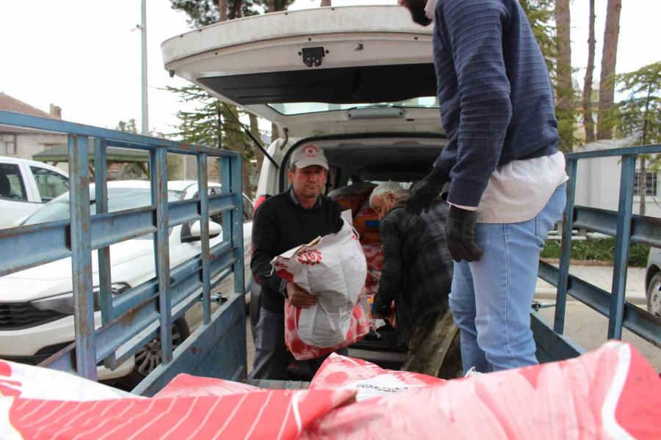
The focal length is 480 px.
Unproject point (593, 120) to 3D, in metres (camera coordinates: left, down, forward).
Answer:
(-7.64, -2.90, 14.01)

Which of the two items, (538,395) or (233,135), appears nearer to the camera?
(538,395)

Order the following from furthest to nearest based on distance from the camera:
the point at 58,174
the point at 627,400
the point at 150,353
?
1. the point at 58,174
2. the point at 150,353
3. the point at 627,400

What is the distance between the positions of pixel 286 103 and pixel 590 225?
6.93ft

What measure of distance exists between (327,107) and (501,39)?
2.24 meters

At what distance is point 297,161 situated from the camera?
3.09 m

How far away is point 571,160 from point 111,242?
202 centimetres

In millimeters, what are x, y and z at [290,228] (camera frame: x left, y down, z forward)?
(252, 53, 3029)

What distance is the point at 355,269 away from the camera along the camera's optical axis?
107 inches

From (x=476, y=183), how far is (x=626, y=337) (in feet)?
17.2

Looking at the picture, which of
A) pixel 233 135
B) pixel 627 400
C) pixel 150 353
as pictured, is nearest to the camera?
pixel 627 400

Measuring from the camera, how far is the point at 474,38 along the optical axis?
5.16ft

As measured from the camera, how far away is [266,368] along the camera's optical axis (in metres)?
3.05

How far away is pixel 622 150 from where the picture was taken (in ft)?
6.03

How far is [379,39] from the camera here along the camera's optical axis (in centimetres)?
212

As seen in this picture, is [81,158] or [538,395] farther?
[81,158]

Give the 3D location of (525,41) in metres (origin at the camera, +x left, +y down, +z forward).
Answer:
(-0.69, -0.63, 1.70)

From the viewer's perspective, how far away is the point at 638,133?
11133 mm

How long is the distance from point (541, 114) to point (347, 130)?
2.42 meters

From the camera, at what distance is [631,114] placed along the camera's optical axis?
35.6ft

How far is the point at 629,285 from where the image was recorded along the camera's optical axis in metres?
8.32

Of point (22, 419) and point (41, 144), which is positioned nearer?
point (22, 419)

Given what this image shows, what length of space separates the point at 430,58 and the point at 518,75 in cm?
73
